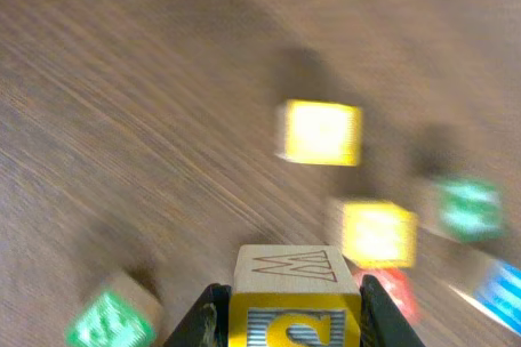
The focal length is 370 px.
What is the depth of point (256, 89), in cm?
21.3
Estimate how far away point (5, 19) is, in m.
0.19
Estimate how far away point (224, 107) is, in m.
0.21
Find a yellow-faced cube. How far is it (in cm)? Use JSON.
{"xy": [297, 299], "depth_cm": 8.0}
